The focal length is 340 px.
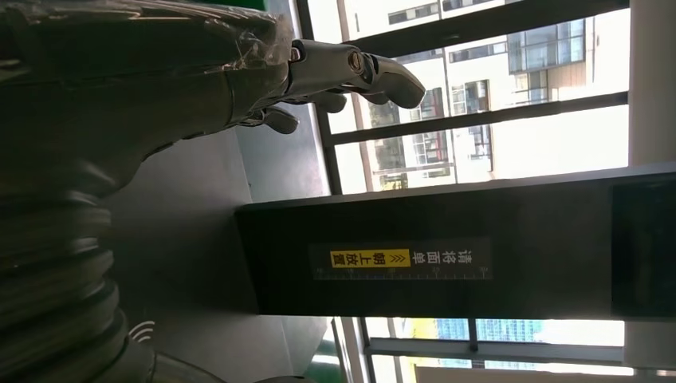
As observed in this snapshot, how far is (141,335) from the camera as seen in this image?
0.290m
